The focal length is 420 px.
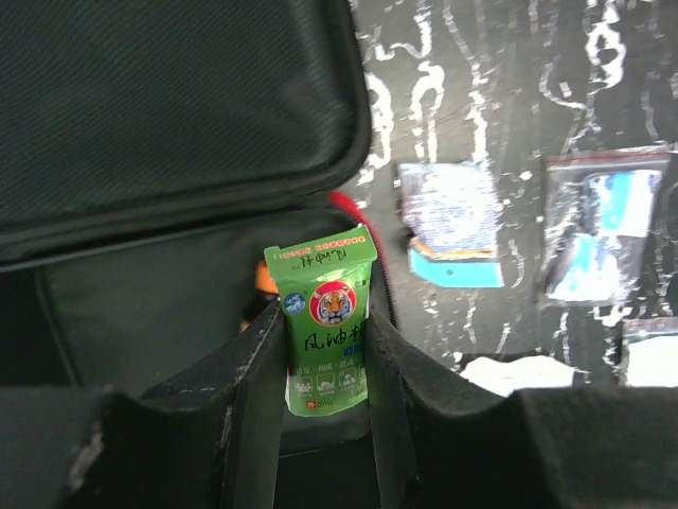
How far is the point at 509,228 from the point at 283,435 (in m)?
0.252

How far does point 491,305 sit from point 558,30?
0.205 meters

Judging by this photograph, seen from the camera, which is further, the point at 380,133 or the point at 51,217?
the point at 380,133

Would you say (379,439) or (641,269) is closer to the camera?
(379,439)

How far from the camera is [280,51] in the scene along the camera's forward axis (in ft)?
0.723

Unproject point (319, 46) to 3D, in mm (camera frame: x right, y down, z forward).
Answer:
(-6, -113, 221)

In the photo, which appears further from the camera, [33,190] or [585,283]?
[585,283]

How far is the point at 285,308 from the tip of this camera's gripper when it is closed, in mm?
26

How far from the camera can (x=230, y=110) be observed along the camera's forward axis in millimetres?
218

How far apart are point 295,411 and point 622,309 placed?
325 millimetres

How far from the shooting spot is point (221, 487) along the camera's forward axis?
6.5 centimetres

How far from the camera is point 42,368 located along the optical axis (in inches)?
11.55

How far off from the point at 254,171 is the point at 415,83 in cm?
14.7

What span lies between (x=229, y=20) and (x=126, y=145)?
0.086m

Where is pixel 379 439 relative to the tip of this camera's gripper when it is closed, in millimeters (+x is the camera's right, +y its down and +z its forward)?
(13, 22, -57)

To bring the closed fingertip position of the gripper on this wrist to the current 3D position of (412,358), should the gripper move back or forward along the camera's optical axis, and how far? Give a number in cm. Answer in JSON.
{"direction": "back", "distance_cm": 5.6}

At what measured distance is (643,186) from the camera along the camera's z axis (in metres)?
0.303

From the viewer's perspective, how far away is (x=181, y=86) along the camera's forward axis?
221mm

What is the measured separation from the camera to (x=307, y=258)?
13.2 cm

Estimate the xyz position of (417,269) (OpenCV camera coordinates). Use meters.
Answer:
(0.064, 0.009, 0.306)

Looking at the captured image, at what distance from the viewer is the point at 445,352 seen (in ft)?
1.131

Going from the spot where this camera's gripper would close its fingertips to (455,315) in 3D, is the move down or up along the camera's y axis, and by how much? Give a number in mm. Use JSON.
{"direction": "down", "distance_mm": 28}

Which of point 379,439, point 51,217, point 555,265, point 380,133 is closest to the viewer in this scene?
point 379,439

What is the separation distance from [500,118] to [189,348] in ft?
0.961

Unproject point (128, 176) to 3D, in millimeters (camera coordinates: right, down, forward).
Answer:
(-106, -42, 216)

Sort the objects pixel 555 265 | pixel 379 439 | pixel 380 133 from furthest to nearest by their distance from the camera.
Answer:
pixel 555 265, pixel 380 133, pixel 379 439

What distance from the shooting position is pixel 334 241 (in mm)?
138
